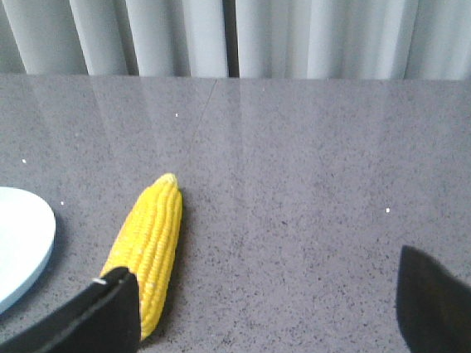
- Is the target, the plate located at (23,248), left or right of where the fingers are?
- left
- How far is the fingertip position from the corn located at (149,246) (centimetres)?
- 22.0 centimeters
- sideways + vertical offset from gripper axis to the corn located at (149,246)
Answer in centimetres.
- left by 9.2 centimeters; down by 8.8 centimeters
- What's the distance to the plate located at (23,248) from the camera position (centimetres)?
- 36.7 centimeters
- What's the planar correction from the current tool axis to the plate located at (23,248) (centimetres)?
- left by 21.8 centimeters; down by 11.4 centimeters
